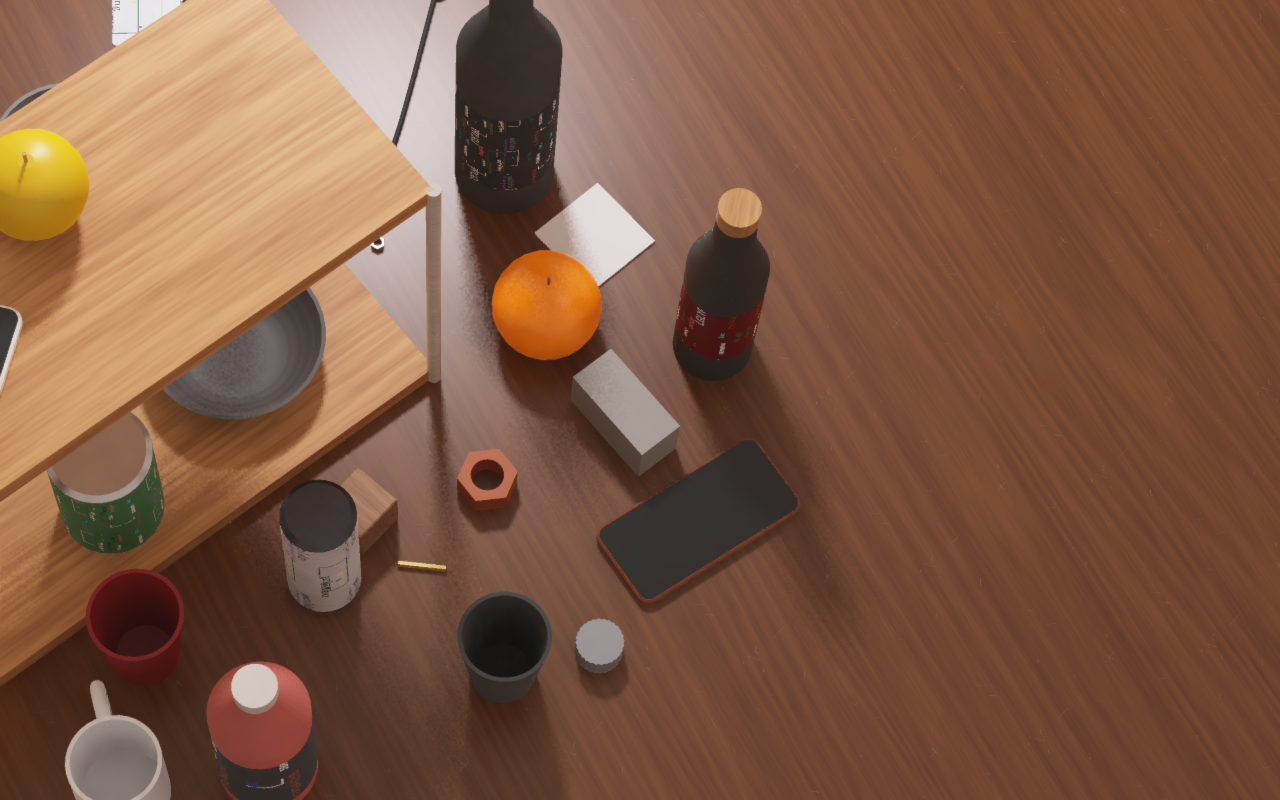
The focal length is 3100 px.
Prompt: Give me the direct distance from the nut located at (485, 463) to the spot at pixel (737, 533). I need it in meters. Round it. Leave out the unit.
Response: 0.2

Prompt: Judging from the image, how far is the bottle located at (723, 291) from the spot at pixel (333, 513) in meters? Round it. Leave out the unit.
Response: 0.3

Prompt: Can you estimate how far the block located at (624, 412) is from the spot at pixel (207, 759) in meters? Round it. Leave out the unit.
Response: 0.4

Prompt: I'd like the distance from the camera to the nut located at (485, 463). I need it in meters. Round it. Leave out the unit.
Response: 2.3

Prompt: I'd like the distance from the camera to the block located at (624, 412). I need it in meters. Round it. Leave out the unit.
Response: 2.3

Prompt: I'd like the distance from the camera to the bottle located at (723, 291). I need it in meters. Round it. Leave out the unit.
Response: 2.2

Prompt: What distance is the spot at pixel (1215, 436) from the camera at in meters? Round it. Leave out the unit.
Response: 2.3

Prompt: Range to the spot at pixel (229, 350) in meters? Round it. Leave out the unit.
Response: 2.3

